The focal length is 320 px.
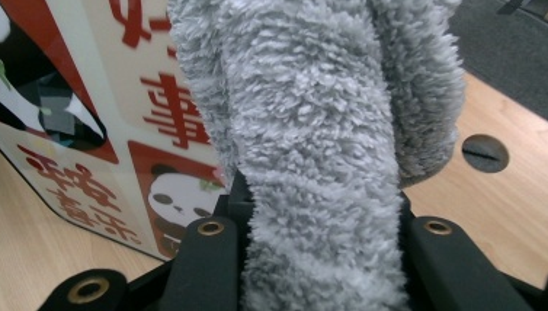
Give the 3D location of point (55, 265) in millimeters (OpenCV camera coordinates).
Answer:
(-235, 118, 340)

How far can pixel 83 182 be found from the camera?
10.44 inches

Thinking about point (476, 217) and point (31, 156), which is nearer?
point (31, 156)

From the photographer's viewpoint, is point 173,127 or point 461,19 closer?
point 173,127

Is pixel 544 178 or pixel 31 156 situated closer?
pixel 31 156

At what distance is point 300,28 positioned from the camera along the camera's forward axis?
0.071 metres

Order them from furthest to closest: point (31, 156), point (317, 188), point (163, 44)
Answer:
point (31, 156) > point (163, 44) > point (317, 188)

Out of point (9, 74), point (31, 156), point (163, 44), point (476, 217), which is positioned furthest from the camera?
point (476, 217)

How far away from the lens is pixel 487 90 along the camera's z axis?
384mm

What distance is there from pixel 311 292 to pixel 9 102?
0.827ft

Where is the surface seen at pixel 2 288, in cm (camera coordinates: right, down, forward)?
(-28.7, 14.1, 33.5)

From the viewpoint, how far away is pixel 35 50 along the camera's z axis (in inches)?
6.71

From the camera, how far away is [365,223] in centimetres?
6.9

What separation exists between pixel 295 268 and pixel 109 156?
0.193m

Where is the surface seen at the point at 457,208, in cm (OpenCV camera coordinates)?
(19.0, 5.5, 32.1)

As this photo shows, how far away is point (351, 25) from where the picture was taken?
0.070 meters

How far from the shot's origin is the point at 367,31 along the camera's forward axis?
0.235 ft

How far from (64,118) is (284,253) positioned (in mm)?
200

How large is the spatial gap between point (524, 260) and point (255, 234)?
0.336 m

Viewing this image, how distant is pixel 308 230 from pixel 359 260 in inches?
0.50

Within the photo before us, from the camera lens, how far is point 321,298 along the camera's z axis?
0.213ft

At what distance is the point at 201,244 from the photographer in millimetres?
68

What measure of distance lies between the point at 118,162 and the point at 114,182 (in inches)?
1.29
